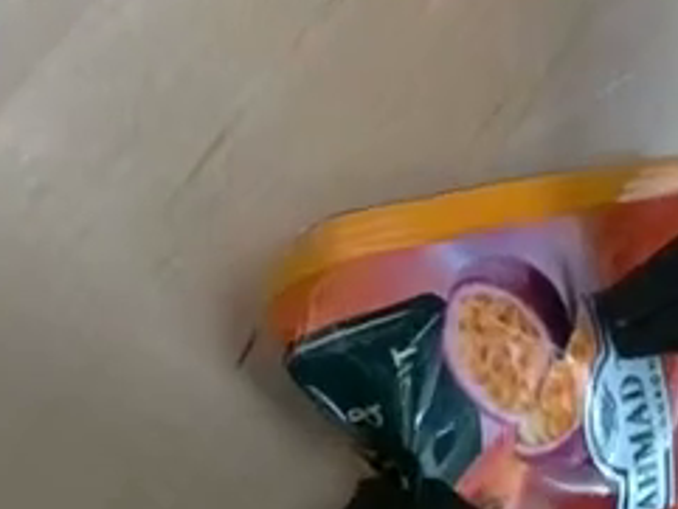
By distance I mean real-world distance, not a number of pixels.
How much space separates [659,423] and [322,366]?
54 millimetres

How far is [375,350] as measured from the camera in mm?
95

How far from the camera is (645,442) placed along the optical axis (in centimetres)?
12.0

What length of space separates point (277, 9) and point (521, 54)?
33 millimetres

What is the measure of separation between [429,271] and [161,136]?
0.033m

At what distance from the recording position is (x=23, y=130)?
0.075 metres

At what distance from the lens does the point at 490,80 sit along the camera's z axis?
106 mm

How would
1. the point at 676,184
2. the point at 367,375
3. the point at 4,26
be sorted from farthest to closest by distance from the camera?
the point at 676,184 → the point at 367,375 → the point at 4,26

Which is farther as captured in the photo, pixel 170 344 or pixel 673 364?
pixel 673 364

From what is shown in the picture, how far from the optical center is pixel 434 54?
0.101 meters

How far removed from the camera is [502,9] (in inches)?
4.19

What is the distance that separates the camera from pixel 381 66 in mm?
97

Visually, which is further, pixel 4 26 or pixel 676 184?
pixel 676 184

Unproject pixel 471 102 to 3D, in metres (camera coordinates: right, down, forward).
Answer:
(0.014, -0.016, 0.105)

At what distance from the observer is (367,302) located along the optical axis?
0.095 meters

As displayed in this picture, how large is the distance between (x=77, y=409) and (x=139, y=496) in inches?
0.43

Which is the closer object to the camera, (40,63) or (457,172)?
(40,63)

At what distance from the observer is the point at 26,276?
7.6 centimetres

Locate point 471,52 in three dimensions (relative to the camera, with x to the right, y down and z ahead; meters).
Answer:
(0.014, -0.022, 0.104)

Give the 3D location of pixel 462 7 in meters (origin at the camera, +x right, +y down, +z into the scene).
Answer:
(0.013, -0.026, 0.103)

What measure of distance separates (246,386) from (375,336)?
15mm

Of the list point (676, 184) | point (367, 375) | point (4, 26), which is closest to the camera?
point (4, 26)
